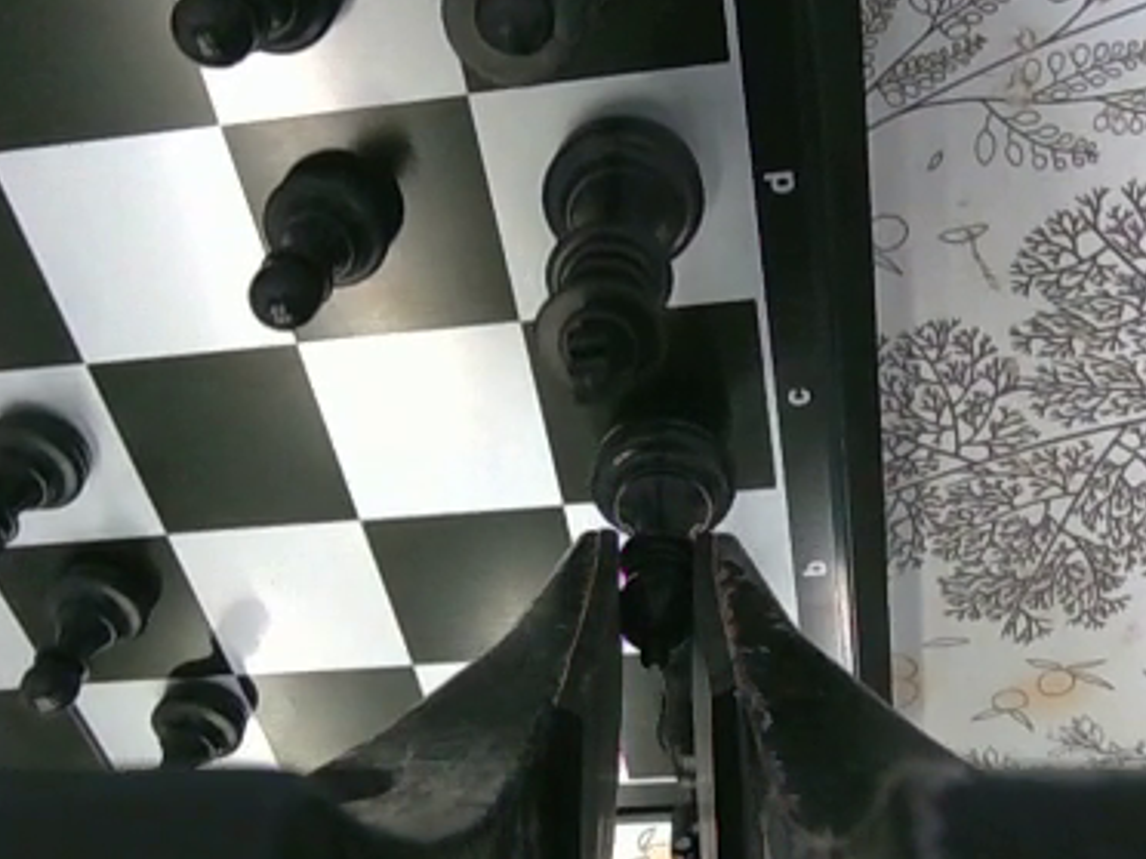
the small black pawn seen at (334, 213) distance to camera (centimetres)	15
